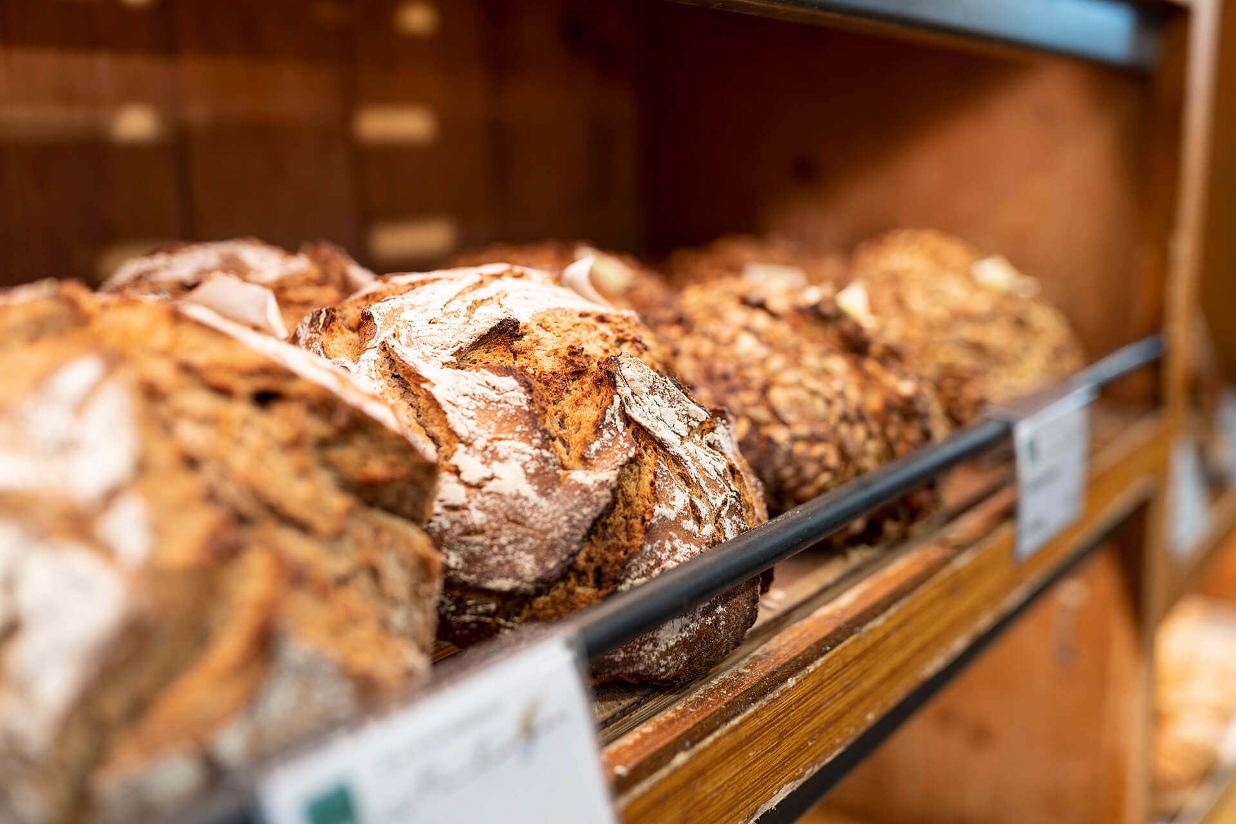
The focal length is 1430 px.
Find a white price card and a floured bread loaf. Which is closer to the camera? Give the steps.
White price card: at (1050, 470), depth ≈ 87.0 cm
Floured bread loaf: at (553, 454), depth ≈ 58.7 cm
Depths: 58.7 < 87.0
Closer to the camera: floured bread loaf
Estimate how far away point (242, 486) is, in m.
0.47
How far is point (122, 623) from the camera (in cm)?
42.3
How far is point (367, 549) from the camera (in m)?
0.49
